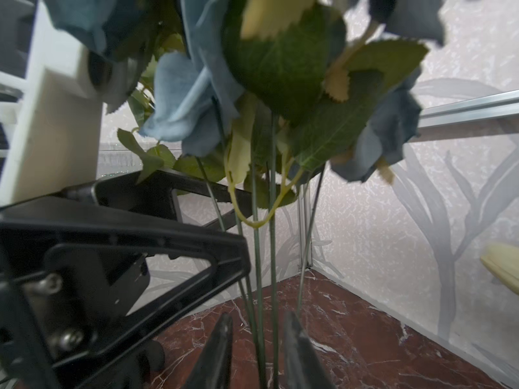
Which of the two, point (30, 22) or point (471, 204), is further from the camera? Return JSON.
{"result": "point (471, 204)"}

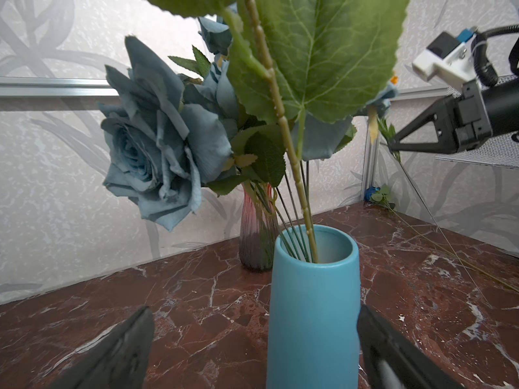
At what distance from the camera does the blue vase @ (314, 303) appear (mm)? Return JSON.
{"result_mm": 164}

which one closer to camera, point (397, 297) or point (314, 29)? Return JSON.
{"result": "point (314, 29)"}

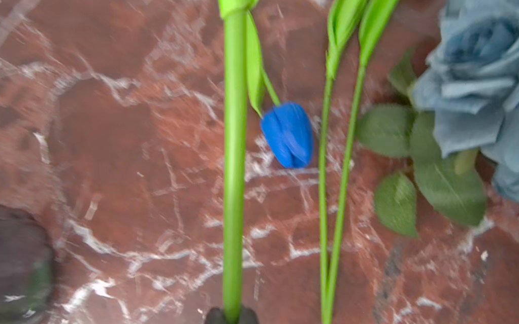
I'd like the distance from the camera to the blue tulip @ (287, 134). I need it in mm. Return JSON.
{"result_mm": 245}

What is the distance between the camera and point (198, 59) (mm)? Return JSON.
{"result_mm": 290}

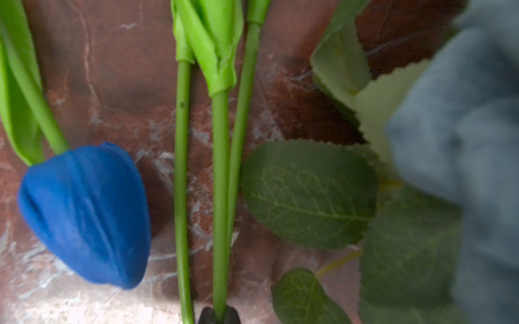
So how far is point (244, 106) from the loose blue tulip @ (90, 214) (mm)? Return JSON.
{"result_mm": 61}

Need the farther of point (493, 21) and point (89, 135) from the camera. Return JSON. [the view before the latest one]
{"result": "point (89, 135)"}

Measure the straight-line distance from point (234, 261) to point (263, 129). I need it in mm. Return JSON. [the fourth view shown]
{"result_mm": 52}

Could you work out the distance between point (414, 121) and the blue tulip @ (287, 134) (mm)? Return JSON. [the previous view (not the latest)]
{"result_mm": 87}

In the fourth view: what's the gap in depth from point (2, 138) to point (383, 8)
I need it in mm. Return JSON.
{"result_mm": 26}

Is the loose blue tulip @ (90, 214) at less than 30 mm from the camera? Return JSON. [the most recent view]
{"result": false}

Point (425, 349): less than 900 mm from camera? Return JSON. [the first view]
{"result": true}

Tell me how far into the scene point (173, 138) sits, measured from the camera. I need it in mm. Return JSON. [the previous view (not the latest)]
{"result_mm": 281}

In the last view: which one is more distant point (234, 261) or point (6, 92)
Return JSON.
{"result": "point (234, 261)"}

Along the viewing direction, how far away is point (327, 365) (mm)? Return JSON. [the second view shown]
{"result_mm": 169}

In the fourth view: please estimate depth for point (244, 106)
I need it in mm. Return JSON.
{"result_mm": 93}

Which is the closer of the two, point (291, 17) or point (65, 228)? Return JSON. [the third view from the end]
{"result": "point (291, 17)"}

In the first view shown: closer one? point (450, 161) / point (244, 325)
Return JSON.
{"result": "point (450, 161)"}

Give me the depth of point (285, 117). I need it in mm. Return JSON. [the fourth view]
{"result_mm": 100}

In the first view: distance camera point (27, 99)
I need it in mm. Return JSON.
{"result_mm": 90}

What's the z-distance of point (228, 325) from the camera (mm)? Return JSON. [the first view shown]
{"result_mm": 83}

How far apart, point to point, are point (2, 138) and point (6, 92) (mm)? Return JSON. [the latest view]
{"result_mm": 24}

